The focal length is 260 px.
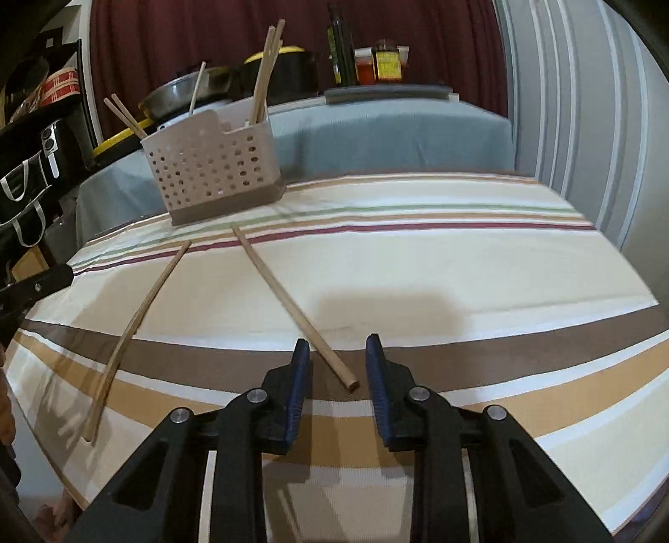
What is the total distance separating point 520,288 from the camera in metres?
0.146

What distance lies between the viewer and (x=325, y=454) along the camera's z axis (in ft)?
0.298

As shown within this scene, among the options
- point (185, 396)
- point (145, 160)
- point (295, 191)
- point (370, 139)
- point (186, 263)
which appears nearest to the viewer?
point (185, 396)

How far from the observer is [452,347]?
124 millimetres

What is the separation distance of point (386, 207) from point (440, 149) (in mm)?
286

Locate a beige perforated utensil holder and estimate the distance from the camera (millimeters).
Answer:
(215, 167), 290 millimeters

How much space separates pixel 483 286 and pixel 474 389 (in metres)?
0.078

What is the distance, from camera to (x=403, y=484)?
0.246 ft

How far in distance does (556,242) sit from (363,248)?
0.191 metres

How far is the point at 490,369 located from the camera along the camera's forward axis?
0.108 meters

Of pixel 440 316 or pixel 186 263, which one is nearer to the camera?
pixel 440 316

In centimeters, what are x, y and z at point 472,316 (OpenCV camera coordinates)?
(8.2, 2.6, 13.7)

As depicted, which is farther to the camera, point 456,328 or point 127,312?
point 127,312

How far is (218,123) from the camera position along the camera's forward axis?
25.3cm

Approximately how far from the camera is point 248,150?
0.928ft

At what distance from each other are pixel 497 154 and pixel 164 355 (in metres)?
0.598

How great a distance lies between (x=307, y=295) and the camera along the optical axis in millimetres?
173

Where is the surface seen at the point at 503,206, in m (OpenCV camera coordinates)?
(0.191, -0.076, 0.242)
